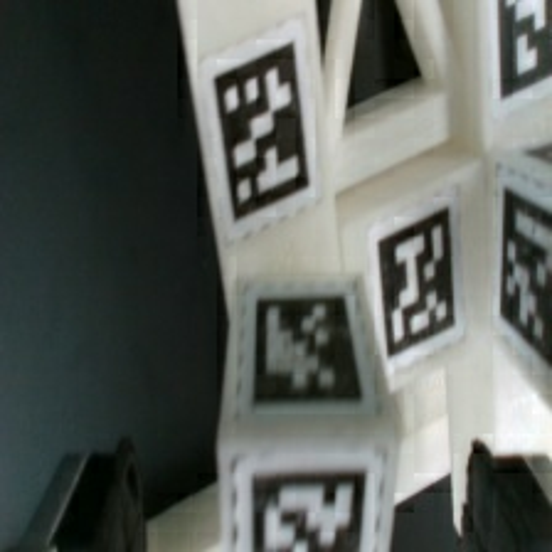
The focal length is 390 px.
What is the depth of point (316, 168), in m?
0.098
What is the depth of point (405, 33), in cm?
18.9
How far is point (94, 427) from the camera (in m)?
0.206
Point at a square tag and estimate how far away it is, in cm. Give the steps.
Location: (259, 109)
Edge pixels: (210, 134), (313, 124)
Apparent span = √((313 − 210)² + (134 − 124)²) = 103 px
Actual span ≈ 2.5 cm
Distance from the camera = focal length × actual span / apparent span = 390 × 2.5 / 103 = 9.5 cm
